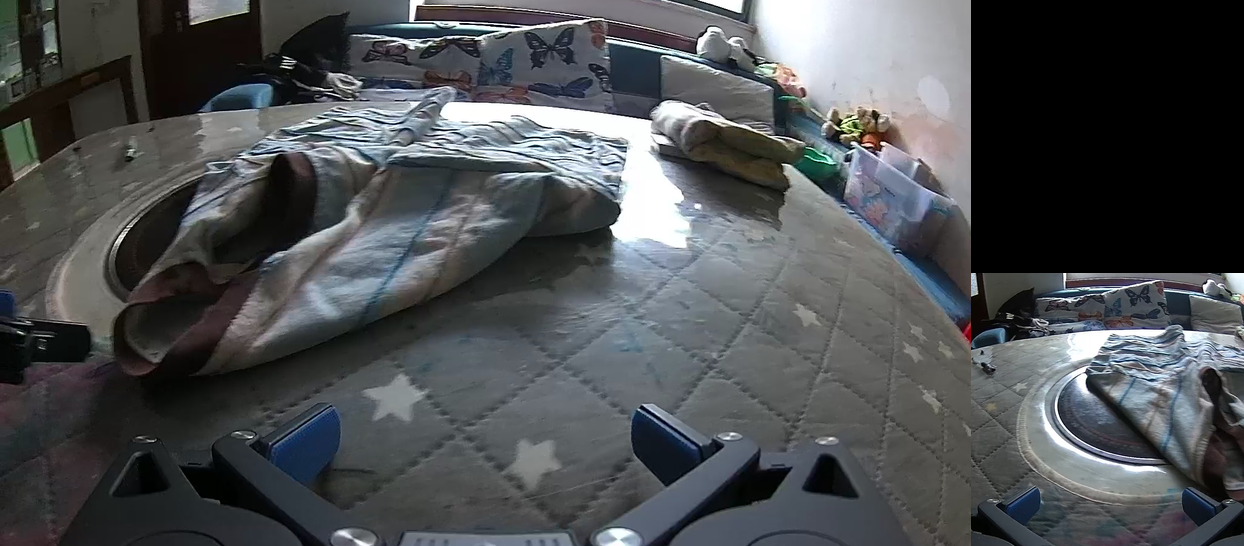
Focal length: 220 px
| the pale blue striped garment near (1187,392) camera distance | 0.222 metres |
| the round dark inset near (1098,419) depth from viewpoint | 0.238 metres |
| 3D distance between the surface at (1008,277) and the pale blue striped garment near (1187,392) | 2.140 metres |
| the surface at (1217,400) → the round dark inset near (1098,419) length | 0.132 metres |
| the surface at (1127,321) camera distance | 1.752 metres |
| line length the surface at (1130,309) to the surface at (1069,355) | 1.557 metres |
